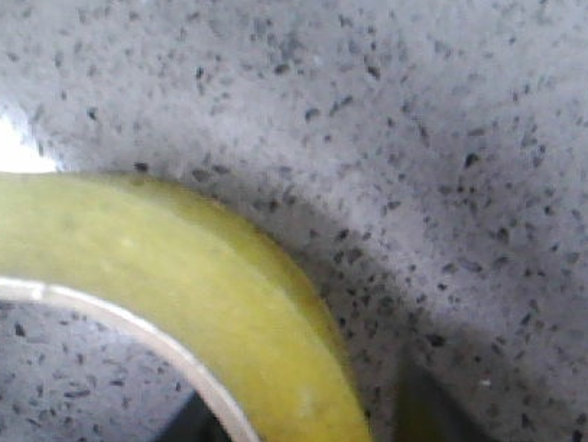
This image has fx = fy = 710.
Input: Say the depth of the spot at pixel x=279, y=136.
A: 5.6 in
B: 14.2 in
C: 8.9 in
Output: A
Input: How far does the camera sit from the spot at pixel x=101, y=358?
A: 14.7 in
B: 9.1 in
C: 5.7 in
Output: C
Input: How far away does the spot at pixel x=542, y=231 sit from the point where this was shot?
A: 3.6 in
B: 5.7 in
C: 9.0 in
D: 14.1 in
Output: B
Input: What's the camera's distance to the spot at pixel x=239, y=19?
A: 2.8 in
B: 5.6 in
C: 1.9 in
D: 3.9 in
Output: B
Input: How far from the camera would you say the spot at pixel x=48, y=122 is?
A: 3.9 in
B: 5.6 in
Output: B
